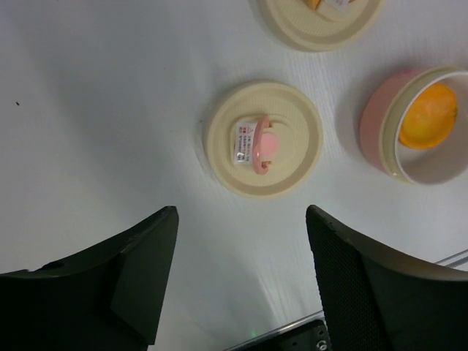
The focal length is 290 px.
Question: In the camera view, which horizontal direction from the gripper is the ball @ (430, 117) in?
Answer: Right.

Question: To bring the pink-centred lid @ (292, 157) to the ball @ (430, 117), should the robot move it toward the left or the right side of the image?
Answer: Right.

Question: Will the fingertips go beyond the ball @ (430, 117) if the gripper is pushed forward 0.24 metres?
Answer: Yes.

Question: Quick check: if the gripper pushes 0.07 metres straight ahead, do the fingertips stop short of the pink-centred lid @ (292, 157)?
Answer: Yes.

